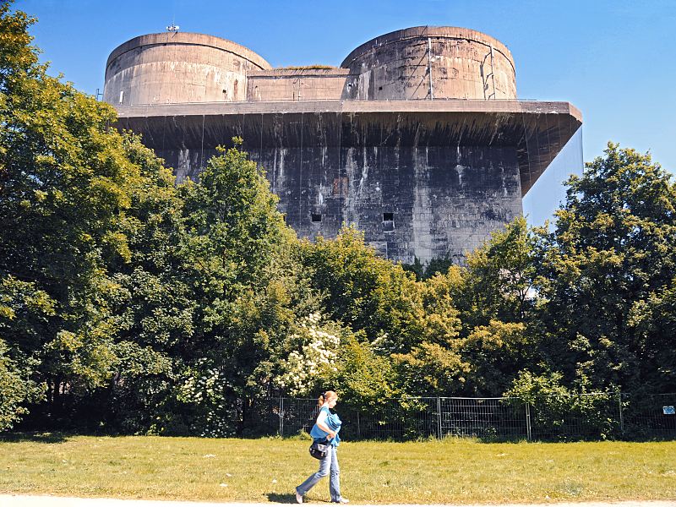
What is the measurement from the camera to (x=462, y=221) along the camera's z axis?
36.4 meters

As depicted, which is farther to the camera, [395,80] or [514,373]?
[395,80]

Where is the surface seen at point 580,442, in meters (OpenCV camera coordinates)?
(7.19, 5.59, 17.27)

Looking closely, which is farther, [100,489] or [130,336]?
[130,336]

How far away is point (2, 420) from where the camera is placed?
603 inches

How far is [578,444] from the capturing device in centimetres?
1656

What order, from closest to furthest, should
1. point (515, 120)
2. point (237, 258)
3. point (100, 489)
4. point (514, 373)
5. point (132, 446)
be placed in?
1. point (100, 489)
2. point (132, 446)
3. point (514, 373)
4. point (237, 258)
5. point (515, 120)

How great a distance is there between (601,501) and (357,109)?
3117 centimetres

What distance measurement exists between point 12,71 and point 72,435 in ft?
37.1

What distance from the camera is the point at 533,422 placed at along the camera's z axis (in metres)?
17.9

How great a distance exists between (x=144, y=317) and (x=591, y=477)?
50.1ft

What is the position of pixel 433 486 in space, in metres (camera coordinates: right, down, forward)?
(1.49, 3.61, 9.05)

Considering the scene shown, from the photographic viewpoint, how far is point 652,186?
19.7 metres

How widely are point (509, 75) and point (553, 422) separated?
31.3 m

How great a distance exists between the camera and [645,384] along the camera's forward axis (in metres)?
17.9

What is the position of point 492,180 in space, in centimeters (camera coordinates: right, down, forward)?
(987, -468, 3734)

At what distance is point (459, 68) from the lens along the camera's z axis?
40156 mm

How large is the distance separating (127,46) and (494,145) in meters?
28.2

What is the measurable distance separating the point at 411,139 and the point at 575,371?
878 inches

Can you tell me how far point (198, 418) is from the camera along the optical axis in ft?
66.9

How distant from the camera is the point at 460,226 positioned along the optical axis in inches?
1430

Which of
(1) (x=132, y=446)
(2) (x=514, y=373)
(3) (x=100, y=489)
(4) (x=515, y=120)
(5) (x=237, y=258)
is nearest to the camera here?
(3) (x=100, y=489)

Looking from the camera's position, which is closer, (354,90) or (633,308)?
(633,308)
